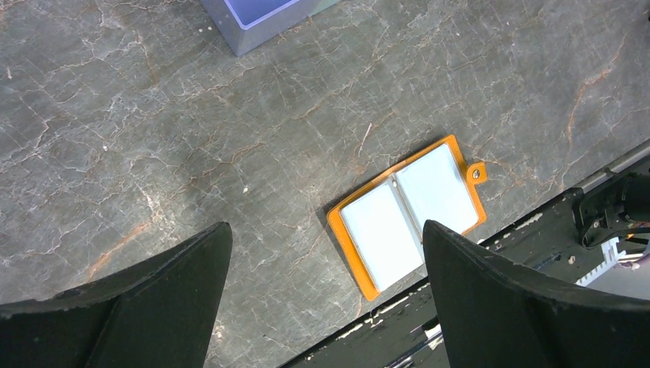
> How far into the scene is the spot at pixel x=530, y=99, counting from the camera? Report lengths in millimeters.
roughly 386 millimetres
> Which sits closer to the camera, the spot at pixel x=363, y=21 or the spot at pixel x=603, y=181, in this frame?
the spot at pixel x=363, y=21
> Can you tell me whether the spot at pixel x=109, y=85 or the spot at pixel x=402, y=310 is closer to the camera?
the spot at pixel x=109, y=85
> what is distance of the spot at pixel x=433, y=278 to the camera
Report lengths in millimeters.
roughly 133 millimetres
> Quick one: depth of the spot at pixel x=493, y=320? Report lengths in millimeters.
roughly 85 millimetres
